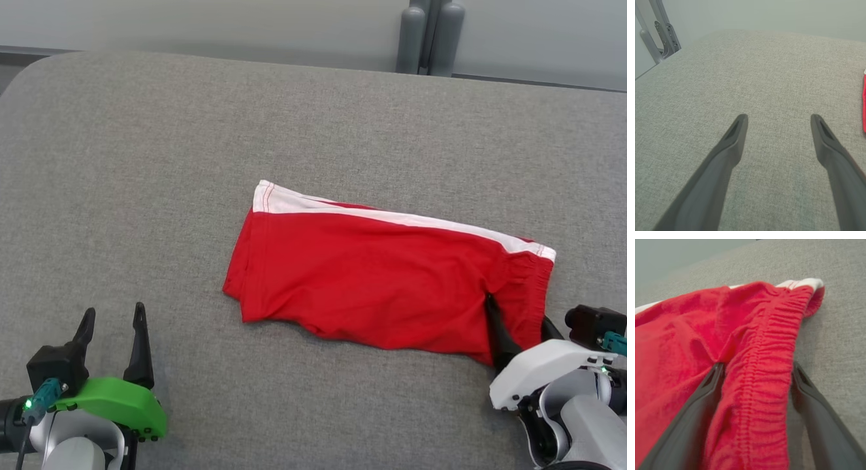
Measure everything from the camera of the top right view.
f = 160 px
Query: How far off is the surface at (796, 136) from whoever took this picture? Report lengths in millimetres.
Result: Looks like 159 mm.
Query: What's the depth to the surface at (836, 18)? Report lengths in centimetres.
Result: About 53.2 cm.
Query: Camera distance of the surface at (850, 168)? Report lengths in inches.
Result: Depth: 2.5 in.
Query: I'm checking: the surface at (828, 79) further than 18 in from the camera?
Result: No.
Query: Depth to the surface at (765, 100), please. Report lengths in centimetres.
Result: Looks like 19.7 cm.
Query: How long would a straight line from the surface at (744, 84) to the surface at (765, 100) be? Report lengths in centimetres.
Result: It's about 4.5 cm.
